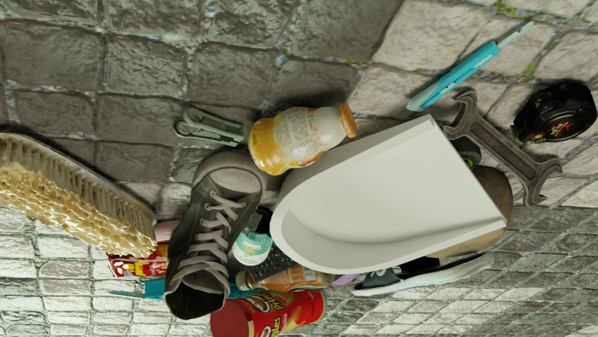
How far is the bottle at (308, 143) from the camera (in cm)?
63.7
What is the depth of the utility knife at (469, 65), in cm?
59.6
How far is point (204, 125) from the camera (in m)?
0.637
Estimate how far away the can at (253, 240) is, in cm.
86.6
